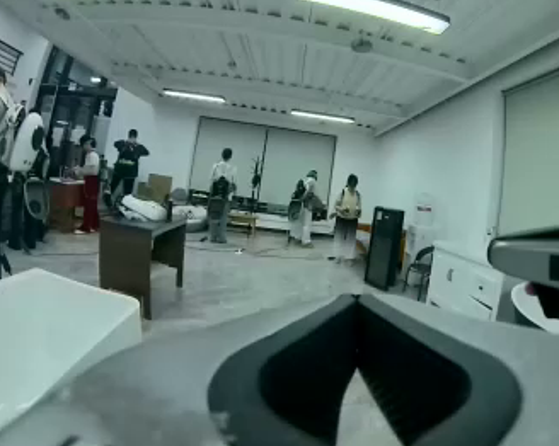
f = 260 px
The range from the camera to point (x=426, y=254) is 293 cm.
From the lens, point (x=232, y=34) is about 258 cm away.
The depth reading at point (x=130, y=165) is 513 cm.
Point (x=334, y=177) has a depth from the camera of 503 cm.
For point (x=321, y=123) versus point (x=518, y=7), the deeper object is point (x=321, y=123).
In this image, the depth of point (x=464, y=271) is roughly 187 cm.
